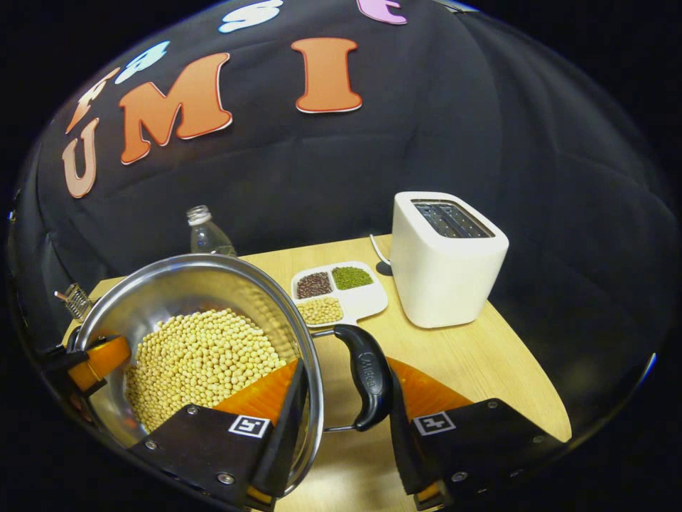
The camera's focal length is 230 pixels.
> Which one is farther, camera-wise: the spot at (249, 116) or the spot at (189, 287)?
the spot at (249, 116)
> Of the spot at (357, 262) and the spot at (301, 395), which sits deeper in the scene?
the spot at (357, 262)
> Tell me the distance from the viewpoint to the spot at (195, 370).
15.1 cm
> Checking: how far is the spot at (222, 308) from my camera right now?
20.5 cm
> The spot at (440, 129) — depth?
49.4 cm
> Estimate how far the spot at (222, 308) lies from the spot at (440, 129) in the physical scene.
67.2 cm
